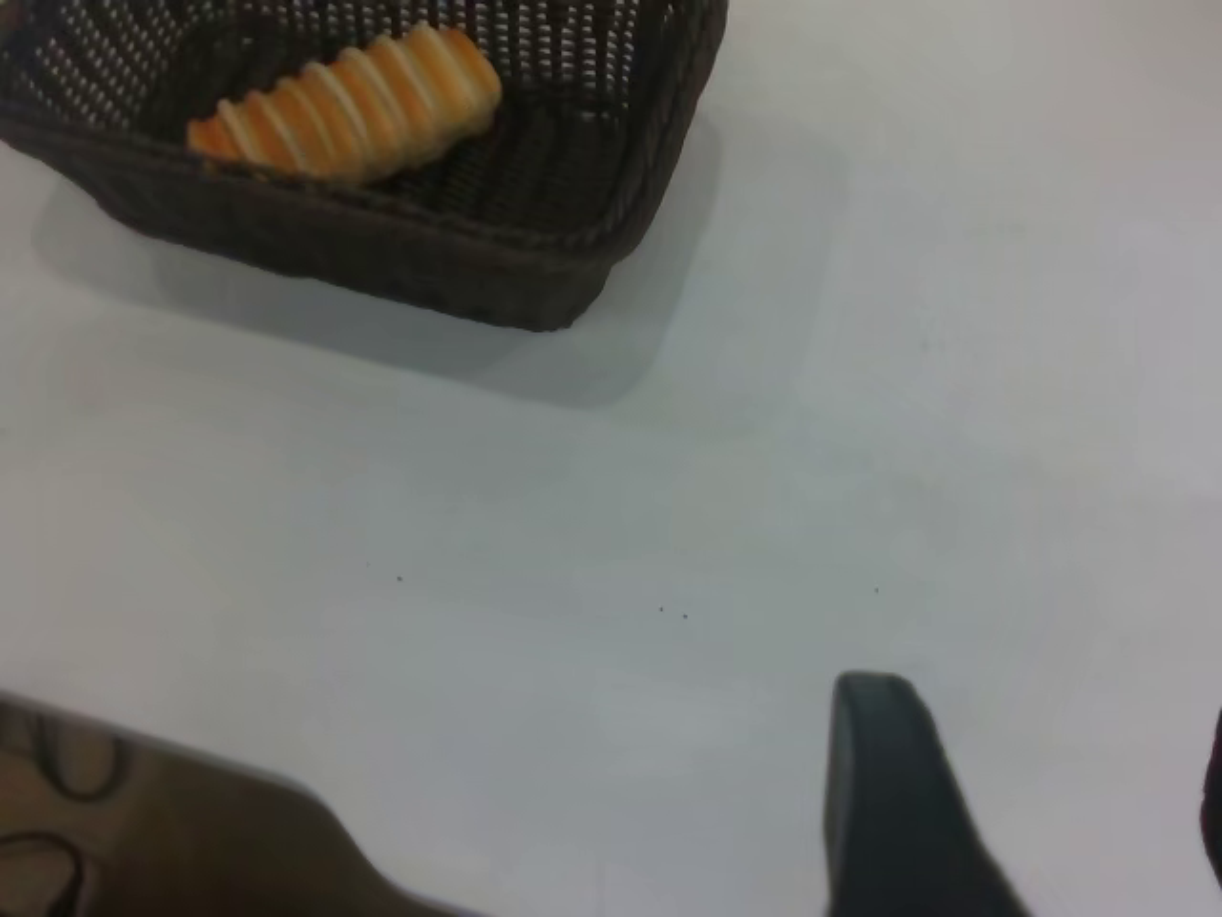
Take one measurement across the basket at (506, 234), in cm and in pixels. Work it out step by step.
Actual span ≈ 26.3 cm
Opposite edges: (50, 165), (674, 165)
Span in pixels = 674 − 50 = 624 px
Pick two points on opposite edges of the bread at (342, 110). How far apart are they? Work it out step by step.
Actual span ≈ 5.6 cm
Opposite edges: (327, 66), (367, 179)
Span in pixels = √((367 − 327)² + (179 − 66)²) = 120 px
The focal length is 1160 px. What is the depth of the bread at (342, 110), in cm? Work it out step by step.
Distance from the camera = focal length × actual span / span in pixels = 1160 × 5.6 / 120 = 54.1 cm
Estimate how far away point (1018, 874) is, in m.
0.414
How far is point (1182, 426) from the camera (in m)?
0.509
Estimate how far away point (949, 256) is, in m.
0.559
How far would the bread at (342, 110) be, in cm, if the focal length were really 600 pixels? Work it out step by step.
Distance from the camera = focal length × actual span / span in pixels = 600 × 5.6 / 120 = 28.0 cm
